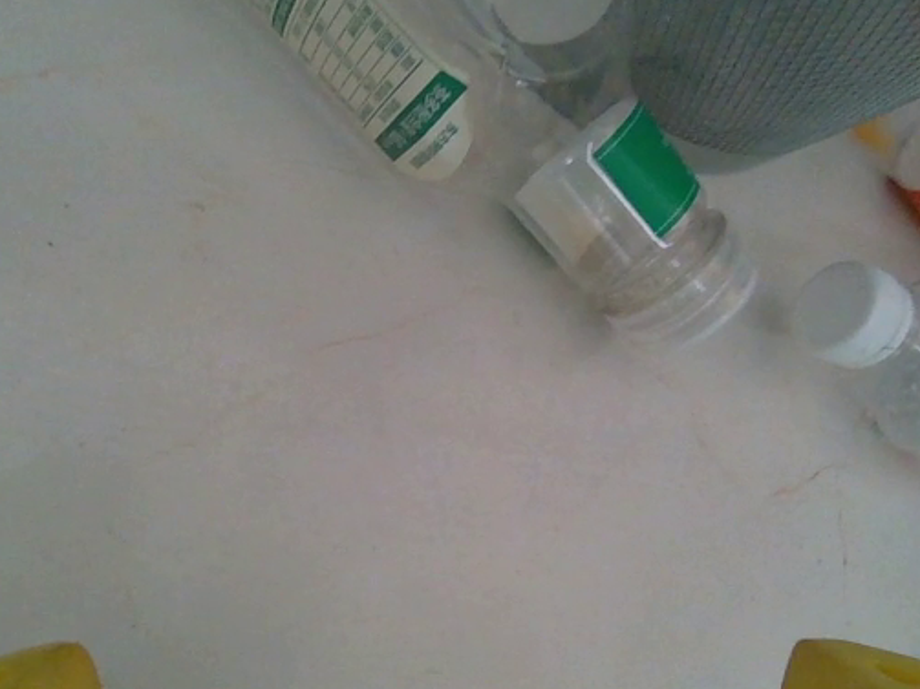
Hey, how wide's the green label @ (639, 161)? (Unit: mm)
25 mm
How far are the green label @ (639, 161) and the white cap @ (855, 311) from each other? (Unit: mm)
99 mm
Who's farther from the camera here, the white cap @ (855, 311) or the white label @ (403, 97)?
the white cap
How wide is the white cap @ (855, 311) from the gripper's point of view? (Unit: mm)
33 mm
